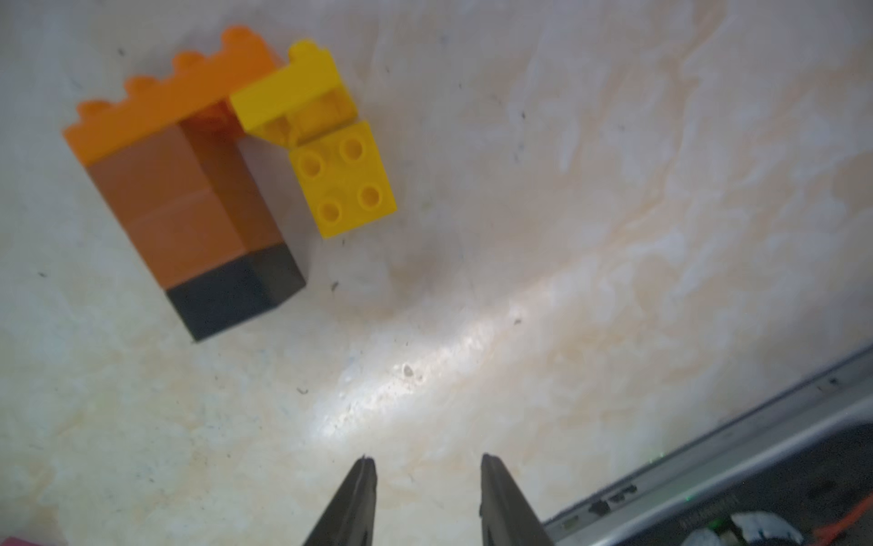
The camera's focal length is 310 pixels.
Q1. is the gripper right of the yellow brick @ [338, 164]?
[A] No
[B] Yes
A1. B

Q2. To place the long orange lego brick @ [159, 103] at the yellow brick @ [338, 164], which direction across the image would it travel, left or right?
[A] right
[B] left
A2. A

